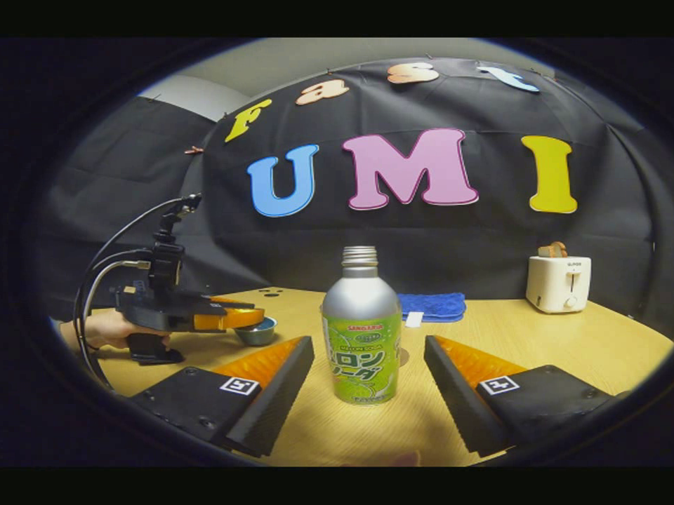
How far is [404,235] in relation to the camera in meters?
0.579

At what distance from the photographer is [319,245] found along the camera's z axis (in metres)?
0.706

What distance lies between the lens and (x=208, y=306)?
25.2cm

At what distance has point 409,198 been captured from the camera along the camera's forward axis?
1.821 feet

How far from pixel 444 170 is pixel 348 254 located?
466mm

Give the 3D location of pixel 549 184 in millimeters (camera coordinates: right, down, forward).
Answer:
(511, -217, 367)

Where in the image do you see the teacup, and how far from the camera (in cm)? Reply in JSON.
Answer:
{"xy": [257, 331], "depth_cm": 31.1}

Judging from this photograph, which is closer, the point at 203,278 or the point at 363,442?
the point at 363,442

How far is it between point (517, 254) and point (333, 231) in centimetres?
51.0

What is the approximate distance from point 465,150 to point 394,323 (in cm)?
53.5

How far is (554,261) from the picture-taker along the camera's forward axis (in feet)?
0.979

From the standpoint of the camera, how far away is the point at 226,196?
2.676ft

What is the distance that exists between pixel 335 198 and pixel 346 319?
54.7 cm

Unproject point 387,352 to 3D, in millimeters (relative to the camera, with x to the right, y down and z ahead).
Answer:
(40, 90, 166)

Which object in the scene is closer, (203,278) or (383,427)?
(383,427)

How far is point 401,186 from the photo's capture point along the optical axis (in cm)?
55.9

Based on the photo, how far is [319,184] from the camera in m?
0.677

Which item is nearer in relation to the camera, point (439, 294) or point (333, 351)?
point (333, 351)
